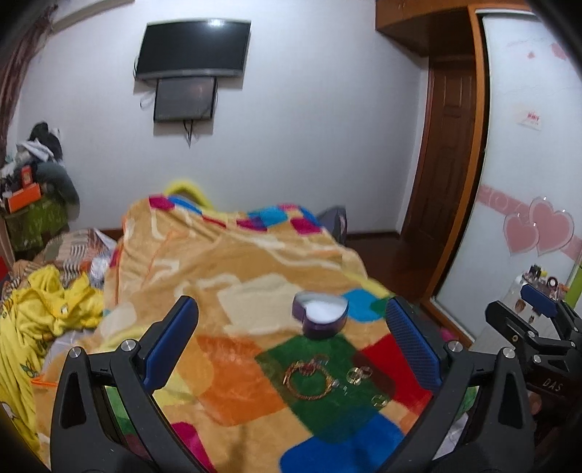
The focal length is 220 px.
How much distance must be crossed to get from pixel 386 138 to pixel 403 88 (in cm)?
56.2

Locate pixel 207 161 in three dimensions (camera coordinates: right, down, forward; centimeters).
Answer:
(-55.4, -48.3, 136.4)

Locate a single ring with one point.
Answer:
(379,400)

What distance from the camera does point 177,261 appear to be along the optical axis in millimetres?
523

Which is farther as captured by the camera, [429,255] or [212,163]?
[429,255]

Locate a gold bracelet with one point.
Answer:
[308,374]

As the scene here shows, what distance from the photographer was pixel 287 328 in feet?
1.109

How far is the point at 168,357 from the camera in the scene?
73mm

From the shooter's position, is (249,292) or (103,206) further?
(103,206)

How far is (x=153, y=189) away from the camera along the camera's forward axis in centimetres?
130.0

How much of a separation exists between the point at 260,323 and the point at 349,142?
1.645 metres

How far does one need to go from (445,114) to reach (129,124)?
249.5 centimetres

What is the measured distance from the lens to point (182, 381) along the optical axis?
0.192m

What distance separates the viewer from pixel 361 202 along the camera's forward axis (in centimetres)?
193.9

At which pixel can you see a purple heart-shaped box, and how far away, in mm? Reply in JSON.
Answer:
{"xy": [320, 319], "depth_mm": 327}

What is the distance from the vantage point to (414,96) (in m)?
1.627

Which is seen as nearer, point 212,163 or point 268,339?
point 268,339

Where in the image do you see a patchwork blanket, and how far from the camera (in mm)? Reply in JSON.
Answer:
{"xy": [232, 269], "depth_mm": 464}

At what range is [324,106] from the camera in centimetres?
144.5

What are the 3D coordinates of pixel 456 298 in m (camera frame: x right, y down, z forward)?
(0.968, 0.378, 1.010)

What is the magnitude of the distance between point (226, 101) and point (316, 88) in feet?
2.130
